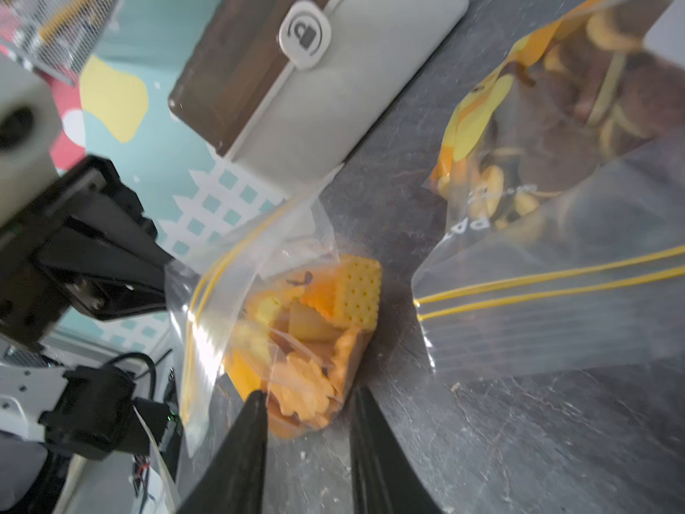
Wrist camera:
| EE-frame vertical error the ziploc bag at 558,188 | Up 0.056 meters |
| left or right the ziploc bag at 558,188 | Right |
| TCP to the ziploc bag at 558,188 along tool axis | 0.052 meters |
